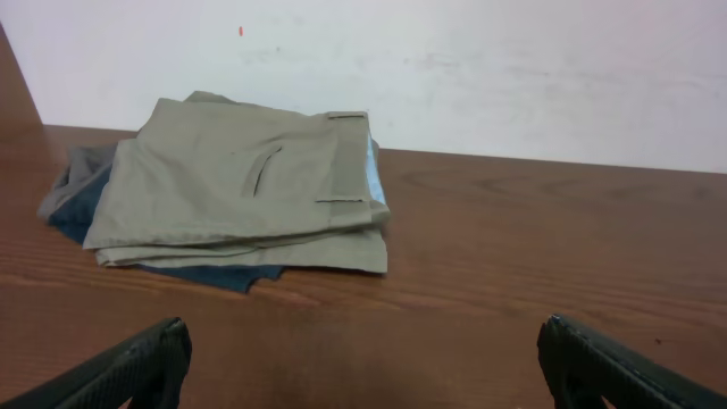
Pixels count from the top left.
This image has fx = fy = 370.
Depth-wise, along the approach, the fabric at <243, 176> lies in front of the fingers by 10.3 inches.
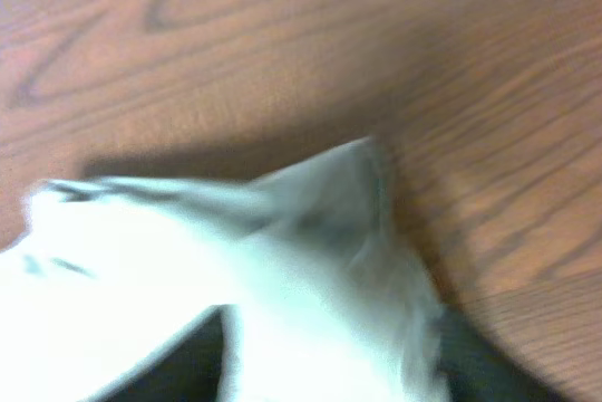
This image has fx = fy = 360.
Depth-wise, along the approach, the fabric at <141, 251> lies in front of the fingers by 5.5 inches.
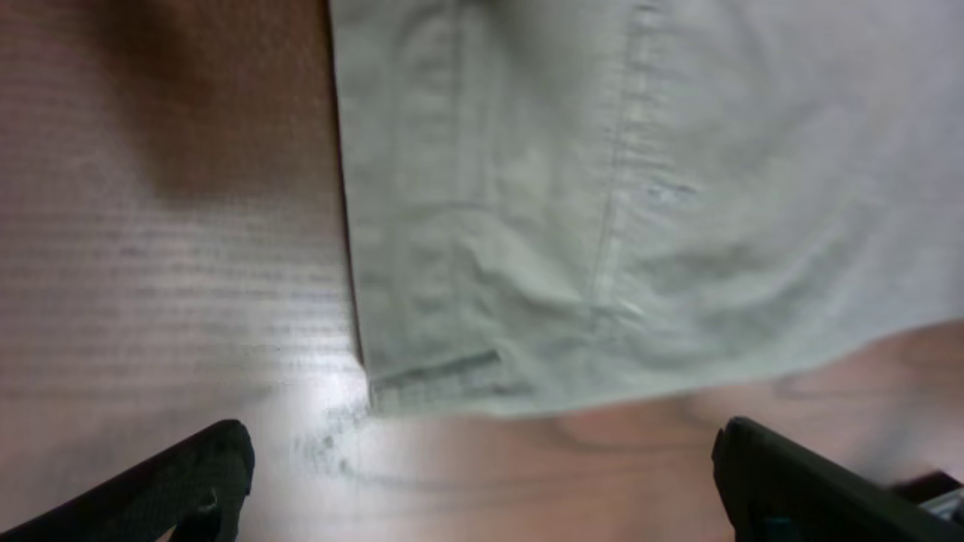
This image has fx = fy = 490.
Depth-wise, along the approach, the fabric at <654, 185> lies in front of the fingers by 5.7 inches.
